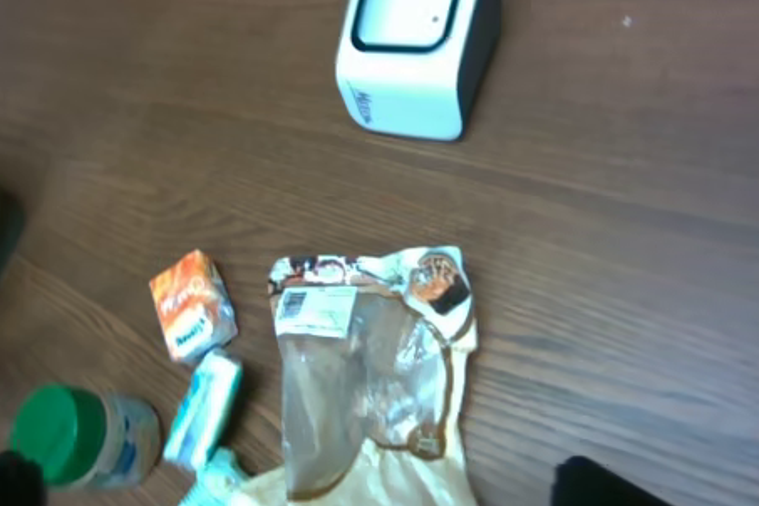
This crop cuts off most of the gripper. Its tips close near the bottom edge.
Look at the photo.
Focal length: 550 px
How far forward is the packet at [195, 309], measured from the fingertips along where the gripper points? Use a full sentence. The forward offset of the packet at [195, 309] from the gripper's fingertips along the gripper's axis is 287 mm.
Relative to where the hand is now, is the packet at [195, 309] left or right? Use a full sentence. Aligning the TCP with the packet at [195, 309] requires a shift to the left.
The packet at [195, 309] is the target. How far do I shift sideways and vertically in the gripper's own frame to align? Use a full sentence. The gripper should go 85 mm to the left and 115 mm down.
